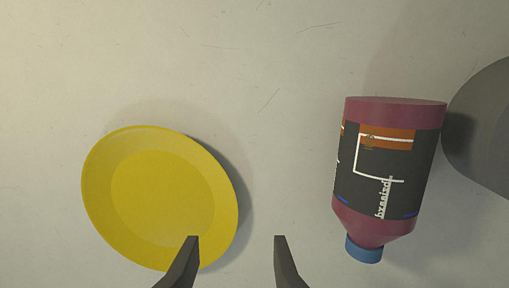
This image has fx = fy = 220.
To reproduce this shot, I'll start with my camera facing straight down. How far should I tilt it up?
18°

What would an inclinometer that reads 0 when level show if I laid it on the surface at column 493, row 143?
1°

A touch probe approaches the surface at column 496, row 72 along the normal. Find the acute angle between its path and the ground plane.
0°

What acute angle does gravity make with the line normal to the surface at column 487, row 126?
90°

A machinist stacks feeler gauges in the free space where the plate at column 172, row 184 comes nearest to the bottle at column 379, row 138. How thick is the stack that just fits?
90 millimetres

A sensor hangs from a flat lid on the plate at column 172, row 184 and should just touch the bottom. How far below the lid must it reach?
10 millimetres

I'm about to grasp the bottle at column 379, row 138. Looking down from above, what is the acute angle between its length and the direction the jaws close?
89°

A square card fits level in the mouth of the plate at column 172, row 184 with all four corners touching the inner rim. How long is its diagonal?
176 millimetres

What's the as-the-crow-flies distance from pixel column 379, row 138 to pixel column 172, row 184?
201 millimetres

